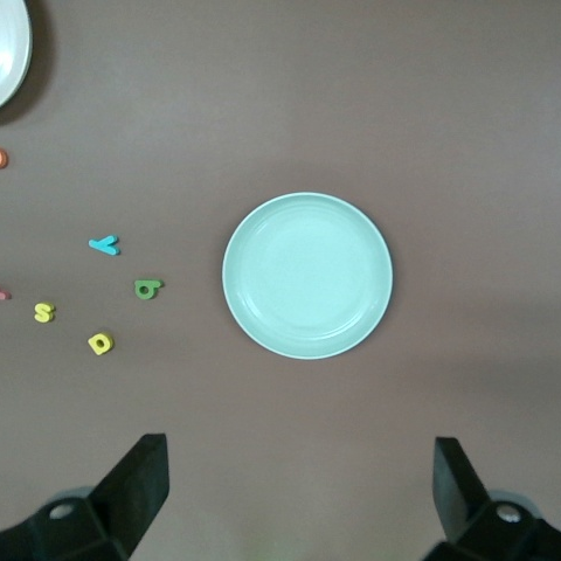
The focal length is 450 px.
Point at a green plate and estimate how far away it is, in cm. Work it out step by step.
Location: (309, 276)
Endpoints: (228, 244), (387, 307)
Size in the image = √((387 - 228)² + (307 - 244)²) = 171 px
Physical size ≈ 19.8 cm
Depth = focal length · physical size / size in the image = 450 · 19.8 / 171 = 52.1 cm
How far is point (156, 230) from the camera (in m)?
0.549
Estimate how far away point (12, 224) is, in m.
0.556
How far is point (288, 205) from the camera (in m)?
0.522
